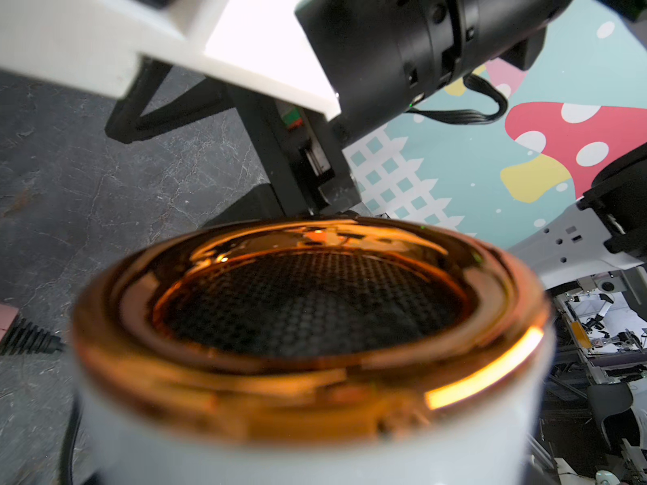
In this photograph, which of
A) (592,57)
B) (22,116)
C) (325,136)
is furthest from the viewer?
(592,57)

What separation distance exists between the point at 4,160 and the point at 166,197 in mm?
126

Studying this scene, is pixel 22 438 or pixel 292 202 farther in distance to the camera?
pixel 22 438

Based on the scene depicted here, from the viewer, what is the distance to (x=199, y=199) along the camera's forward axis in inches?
13.39

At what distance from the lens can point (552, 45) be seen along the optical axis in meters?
0.457

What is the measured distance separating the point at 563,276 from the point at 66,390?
452 mm

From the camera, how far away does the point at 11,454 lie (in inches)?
6.69

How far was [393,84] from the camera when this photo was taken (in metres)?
0.105

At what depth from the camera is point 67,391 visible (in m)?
0.197

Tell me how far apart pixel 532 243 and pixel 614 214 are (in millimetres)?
68

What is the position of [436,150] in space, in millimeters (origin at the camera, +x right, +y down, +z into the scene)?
(249, -191, 605)

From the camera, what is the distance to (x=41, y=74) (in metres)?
0.045

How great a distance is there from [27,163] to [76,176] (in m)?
0.033

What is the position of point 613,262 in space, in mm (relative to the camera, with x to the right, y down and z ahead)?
(265, 17, 256)

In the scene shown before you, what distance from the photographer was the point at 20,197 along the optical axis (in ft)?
0.712

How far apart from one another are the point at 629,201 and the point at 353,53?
304mm

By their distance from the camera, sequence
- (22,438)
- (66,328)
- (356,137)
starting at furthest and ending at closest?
(66,328), (22,438), (356,137)

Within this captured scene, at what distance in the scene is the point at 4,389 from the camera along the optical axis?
0.581 ft

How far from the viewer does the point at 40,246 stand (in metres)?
0.215

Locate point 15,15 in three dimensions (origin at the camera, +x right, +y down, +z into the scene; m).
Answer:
(-0.046, -0.032, 0.038)

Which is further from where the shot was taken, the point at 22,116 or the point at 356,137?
the point at 22,116

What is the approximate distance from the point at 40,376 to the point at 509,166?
30.00 inches

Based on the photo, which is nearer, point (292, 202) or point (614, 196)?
point (292, 202)
